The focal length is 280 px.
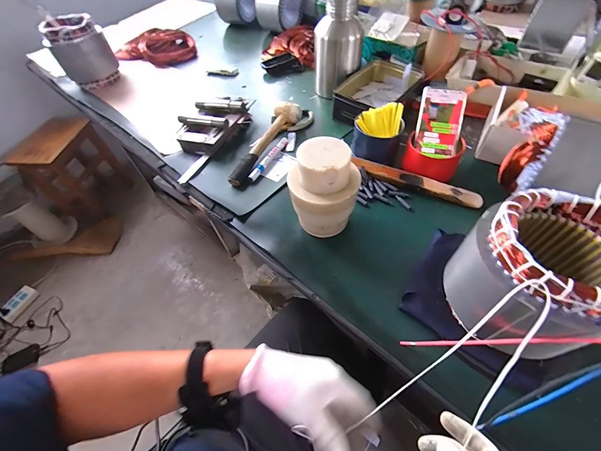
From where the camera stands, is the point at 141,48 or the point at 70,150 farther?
the point at 70,150

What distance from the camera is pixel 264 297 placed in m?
1.10

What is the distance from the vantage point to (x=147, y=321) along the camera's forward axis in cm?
120.9

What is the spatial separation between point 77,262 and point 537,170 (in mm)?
1836

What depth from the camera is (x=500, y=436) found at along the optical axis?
1.244 ft

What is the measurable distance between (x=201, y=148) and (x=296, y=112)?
239 mm

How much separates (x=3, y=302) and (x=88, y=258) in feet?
1.18

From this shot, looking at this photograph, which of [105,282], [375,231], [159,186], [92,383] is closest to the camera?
[92,383]

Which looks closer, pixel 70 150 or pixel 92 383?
pixel 92 383

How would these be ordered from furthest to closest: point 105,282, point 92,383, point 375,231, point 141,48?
1. point 105,282
2. point 141,48
3. point 375,231
4. point 92,383

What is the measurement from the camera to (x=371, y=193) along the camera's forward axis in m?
0.56

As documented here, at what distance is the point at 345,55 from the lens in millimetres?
723

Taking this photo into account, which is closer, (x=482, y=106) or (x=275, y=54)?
(x=482, y=106)

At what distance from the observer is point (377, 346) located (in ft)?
1.32

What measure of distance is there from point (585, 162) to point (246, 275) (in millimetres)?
984

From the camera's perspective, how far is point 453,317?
15.32 inches

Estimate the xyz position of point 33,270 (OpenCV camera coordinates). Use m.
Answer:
(-1.301, 0.221, 1.379)

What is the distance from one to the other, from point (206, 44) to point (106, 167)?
997 millimetres

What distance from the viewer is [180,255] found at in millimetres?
1467

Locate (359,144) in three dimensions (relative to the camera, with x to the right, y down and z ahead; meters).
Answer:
(0.127, -0.172, 0.603)

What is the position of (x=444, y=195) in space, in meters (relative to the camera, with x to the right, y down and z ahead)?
(0.271, -0.057, 0.532)

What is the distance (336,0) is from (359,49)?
4.67 inches

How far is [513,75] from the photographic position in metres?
0.76
